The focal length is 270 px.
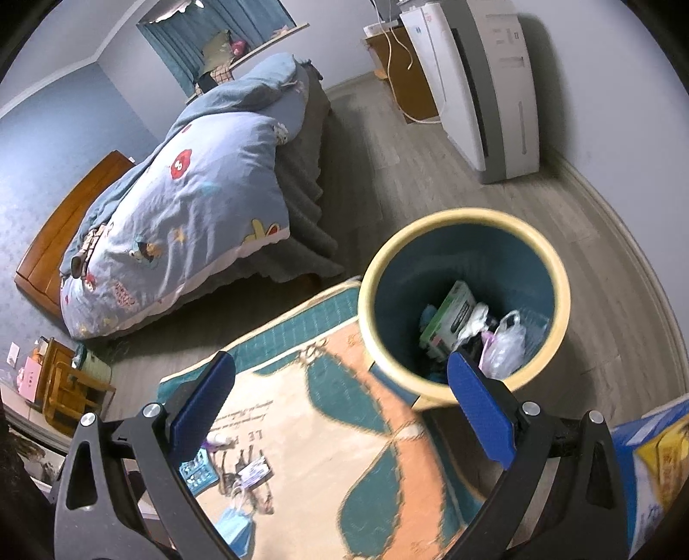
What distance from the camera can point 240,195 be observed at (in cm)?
41.7

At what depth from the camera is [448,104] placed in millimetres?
649

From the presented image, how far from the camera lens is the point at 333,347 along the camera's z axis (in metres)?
0.346

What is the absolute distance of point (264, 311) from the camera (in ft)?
2.649

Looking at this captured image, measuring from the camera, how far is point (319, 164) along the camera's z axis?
124.1cm

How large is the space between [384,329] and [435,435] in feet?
0.504

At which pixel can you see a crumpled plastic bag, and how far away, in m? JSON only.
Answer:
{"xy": [504, 345], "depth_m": 0.337}

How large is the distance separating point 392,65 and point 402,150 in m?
0.437

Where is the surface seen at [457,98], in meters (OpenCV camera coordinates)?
(0.320, -0.504, 0.545)

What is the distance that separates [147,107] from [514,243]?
3823mm

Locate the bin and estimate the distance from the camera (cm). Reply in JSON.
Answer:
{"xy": [459, 247], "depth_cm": 37.8}

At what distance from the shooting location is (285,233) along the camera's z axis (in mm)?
468

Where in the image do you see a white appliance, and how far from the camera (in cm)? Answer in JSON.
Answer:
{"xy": [487, 86], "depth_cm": 45.3}

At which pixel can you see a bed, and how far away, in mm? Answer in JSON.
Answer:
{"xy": [181, 207], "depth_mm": 475}

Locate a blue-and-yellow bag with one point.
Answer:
[655, 465]

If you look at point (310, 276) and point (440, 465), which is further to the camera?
point (310, 276)

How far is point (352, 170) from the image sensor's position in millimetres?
1070

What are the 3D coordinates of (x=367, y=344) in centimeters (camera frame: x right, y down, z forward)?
(3.0, 7.0, 29.3)

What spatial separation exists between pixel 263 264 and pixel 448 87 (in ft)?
2.325

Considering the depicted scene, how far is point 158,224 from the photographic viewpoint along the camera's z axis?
535 millimetres

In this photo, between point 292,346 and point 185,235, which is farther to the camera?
point 185,235

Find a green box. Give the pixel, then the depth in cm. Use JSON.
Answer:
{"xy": [448, 319], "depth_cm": 42.1}

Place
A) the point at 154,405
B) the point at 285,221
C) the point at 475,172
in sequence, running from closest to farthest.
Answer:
the point at 154,405 → the point at 285,221 → the point at 475,172
